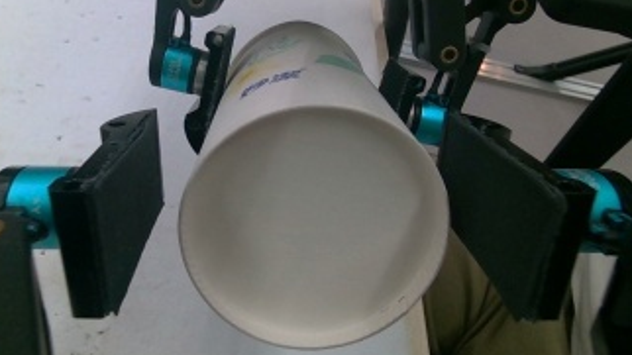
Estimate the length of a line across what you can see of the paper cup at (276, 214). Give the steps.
Actual size ≈ 4.5 cm
Edges: (191, 278), (401, 122)
Apparent size = √((401 - 191)² + (278 - 122)²) = 262 px
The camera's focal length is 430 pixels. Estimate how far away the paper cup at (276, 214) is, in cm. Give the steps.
Depth = focal length · actual size / apparent size = 430 · 4.5 / 262 = 7.4 cm
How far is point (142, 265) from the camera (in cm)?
21.2
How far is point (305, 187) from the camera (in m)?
0.072
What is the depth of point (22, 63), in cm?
27.8
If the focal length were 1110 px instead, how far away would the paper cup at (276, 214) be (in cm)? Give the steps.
Depth = focal length · actual size / apparent size = 1110 · 4.5 / 262 = 19.1 cm
